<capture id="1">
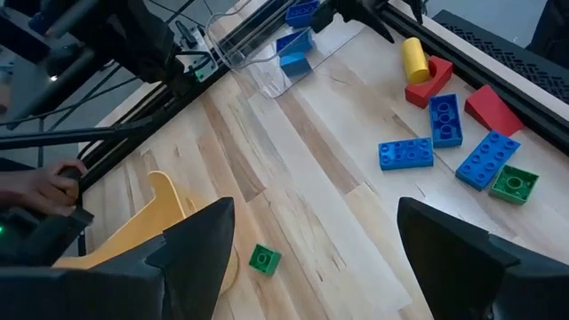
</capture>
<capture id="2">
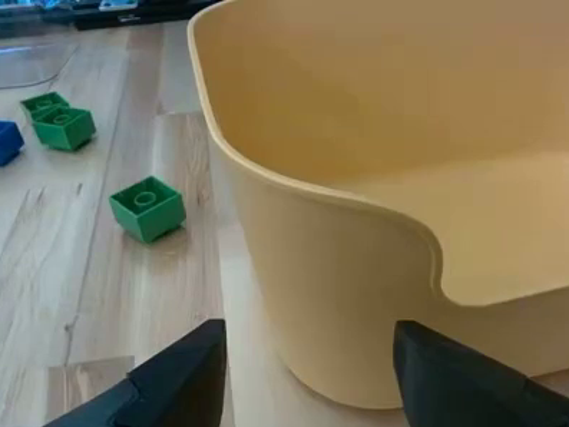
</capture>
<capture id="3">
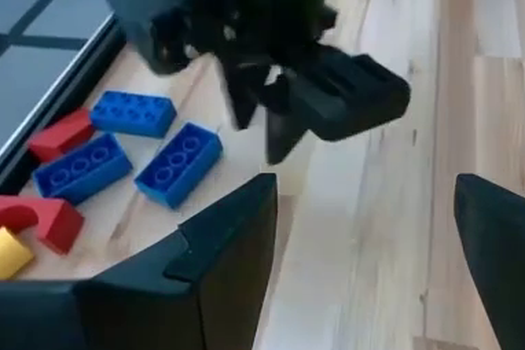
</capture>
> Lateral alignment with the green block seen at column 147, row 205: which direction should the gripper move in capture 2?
Left
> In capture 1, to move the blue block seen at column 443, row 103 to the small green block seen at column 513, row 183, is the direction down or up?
Down
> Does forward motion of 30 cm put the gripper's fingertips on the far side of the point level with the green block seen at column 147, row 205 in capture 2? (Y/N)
Y
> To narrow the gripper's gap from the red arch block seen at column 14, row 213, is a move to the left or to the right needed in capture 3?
Left
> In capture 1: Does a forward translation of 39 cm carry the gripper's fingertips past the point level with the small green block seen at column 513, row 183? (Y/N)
Y
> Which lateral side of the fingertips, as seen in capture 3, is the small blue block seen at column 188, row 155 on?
Left
